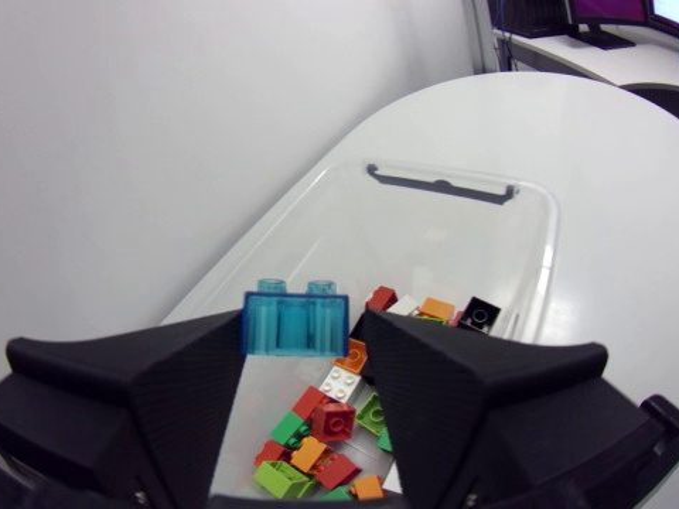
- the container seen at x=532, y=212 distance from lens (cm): 18.7
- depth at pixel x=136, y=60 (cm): 30.3
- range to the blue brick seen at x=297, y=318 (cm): 9.9
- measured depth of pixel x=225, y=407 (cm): 8.3
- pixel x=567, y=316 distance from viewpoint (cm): 28.0
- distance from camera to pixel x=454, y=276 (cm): 29.0
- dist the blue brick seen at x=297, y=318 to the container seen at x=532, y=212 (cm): 17.5
